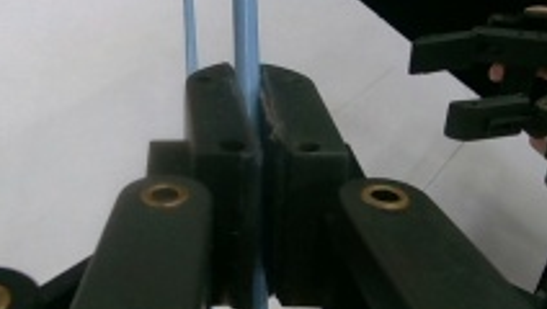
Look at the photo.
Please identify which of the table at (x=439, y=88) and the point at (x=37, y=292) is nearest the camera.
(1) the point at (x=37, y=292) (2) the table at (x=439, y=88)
(1) the point at (x=37, y=292)

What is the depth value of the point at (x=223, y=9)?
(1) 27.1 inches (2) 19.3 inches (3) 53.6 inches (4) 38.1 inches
(2) 19.3 inches

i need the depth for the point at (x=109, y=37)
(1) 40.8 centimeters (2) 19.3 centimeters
(1) 40.8 centimeters

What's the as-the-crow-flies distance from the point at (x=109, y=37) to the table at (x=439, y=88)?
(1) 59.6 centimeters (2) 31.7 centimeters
(2) 31.7 centimeters

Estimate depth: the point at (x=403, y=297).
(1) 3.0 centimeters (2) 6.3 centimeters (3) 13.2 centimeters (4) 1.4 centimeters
(2) 6.3 centimeters

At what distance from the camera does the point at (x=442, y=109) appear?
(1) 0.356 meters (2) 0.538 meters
(2) 0.538 meters

